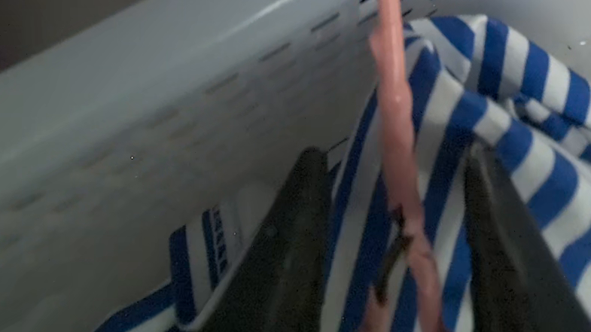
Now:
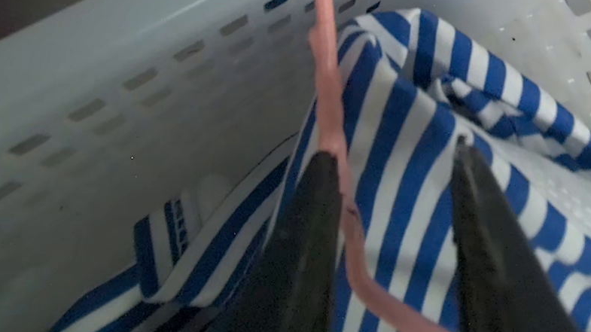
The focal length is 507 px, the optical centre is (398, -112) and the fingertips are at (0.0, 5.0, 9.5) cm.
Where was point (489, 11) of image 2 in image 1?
[572, 24]
